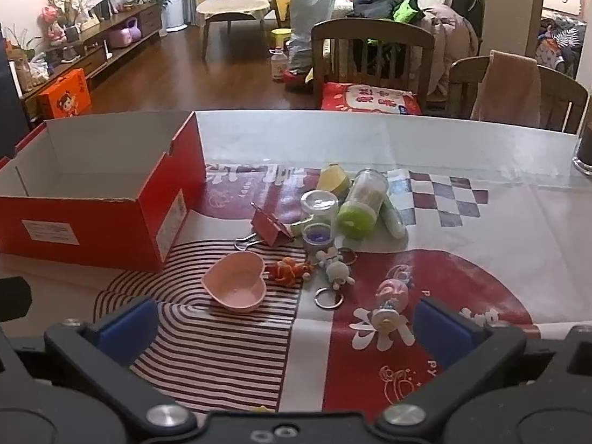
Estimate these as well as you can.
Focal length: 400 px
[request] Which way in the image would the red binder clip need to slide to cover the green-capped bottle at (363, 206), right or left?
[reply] Right
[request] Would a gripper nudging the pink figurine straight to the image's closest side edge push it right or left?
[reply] Right
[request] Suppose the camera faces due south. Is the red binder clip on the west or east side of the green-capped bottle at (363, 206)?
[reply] East
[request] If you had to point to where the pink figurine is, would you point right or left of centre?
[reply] Right
